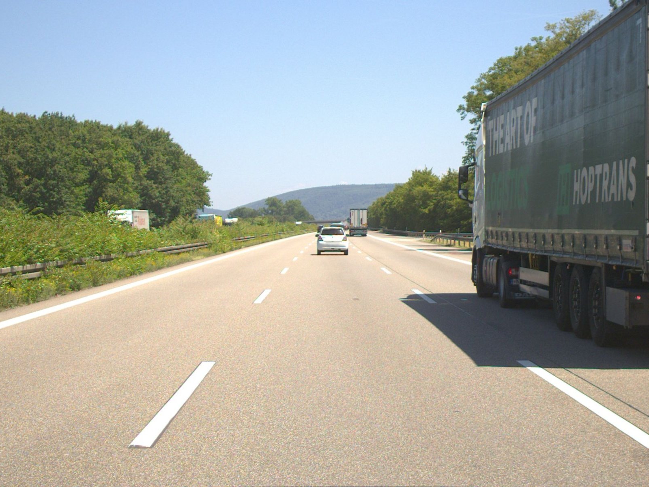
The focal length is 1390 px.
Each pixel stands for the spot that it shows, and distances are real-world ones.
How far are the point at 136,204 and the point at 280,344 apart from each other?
107ft

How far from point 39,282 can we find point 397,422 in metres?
18.3

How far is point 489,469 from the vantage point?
8.78 meters

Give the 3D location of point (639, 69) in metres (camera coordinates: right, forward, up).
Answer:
(3.51, 15.40, 1.92)

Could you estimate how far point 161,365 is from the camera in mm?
15409

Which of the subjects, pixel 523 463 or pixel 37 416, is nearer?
pixel 523 463

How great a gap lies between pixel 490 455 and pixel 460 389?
3.59 m

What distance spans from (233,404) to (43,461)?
3.12 meters

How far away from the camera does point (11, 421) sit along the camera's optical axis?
10965 millimetres

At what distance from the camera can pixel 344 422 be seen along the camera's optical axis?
10908 mm

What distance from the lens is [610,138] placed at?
55.4 feet

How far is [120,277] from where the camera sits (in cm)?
3769

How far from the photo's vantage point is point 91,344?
18.1 meters

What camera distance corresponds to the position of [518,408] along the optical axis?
11.7 meters

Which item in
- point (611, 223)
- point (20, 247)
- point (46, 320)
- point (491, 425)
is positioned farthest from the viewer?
point (20, 247)

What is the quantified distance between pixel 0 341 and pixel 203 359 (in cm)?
375

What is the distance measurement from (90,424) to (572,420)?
12.3 ft

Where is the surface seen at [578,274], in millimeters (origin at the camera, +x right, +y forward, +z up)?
(3546, 19379, -426)

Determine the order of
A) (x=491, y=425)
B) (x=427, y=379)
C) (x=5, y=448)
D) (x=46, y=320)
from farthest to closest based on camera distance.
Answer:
(x=46, y=320)
(x=427, y=379)
(x=491, y=425)
(x=5, y=448)

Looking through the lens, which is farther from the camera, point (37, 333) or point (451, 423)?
point (37, 333)

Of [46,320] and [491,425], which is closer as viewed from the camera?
[491,425]

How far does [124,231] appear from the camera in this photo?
4317cm

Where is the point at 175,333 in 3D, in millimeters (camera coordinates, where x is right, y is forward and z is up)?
(-2126, 19917, -1280)
